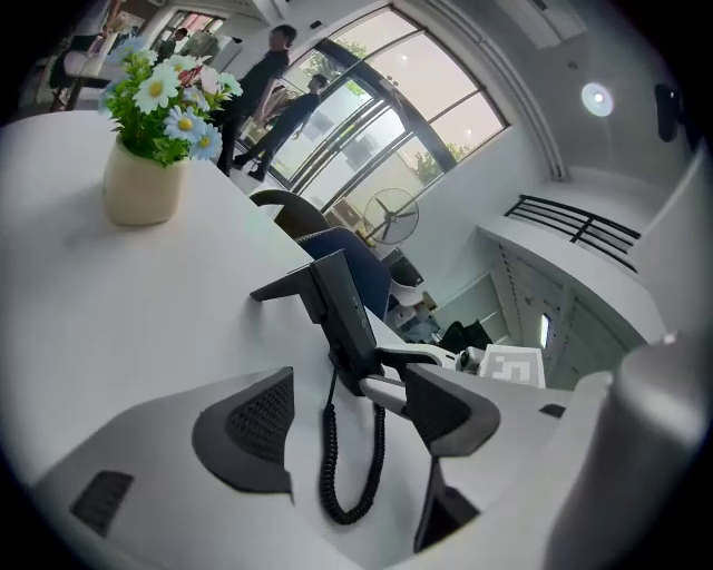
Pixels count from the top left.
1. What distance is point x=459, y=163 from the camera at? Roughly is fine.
2.3 metres
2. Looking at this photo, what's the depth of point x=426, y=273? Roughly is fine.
3.2 metres
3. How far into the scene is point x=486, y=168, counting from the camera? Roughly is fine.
2.2 metres
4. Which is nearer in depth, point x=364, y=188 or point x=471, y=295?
point x=364, y=188
